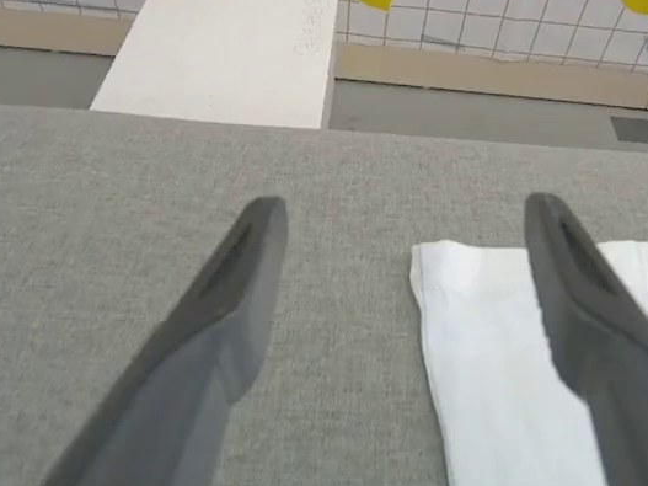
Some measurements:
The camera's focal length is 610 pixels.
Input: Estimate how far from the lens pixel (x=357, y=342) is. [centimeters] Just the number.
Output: 21.8
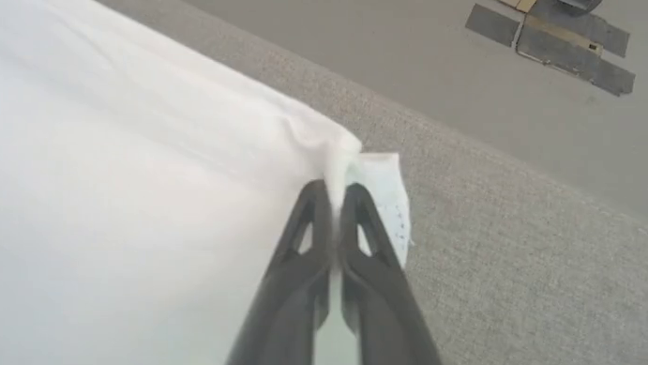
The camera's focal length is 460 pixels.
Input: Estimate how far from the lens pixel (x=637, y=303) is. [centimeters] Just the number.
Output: 19.7
